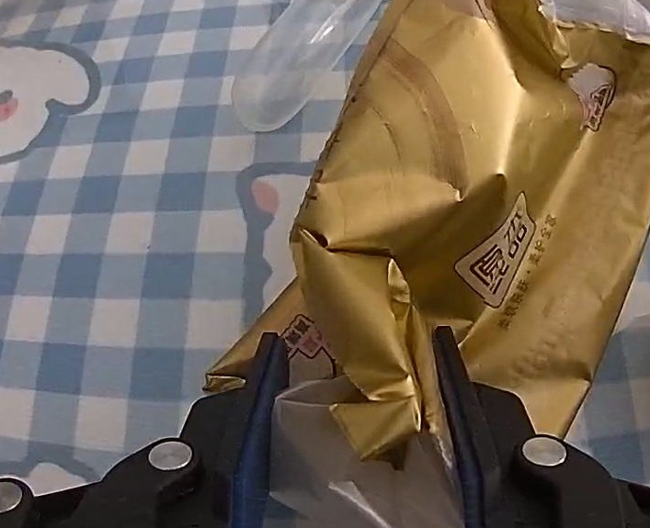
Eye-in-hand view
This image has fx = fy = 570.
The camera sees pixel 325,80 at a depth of 19.2 cm.
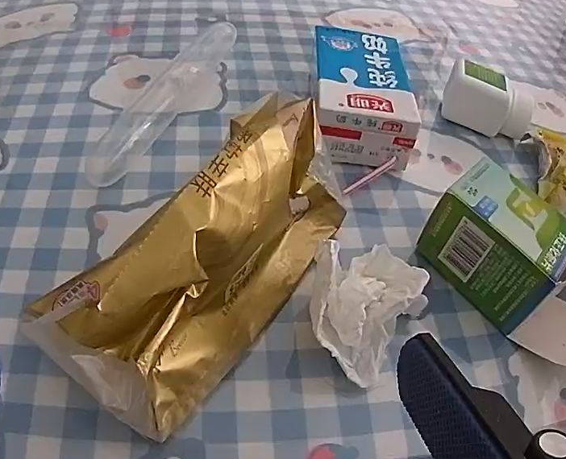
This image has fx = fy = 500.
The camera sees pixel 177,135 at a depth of 31.1 cm.
